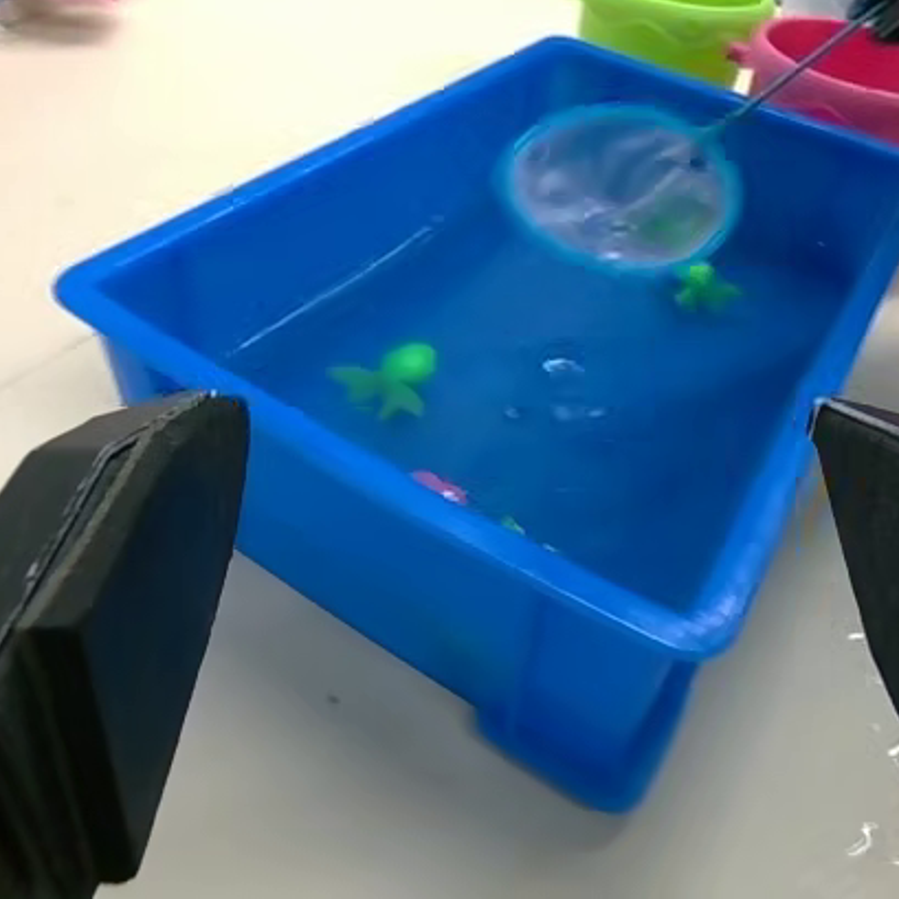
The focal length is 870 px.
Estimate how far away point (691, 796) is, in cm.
21.7
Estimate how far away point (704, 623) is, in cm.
17.0
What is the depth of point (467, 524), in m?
0.182
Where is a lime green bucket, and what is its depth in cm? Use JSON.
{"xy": [662, 7], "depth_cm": 46.8}
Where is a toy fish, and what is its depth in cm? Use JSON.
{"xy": [409, 365], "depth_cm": 30.0}
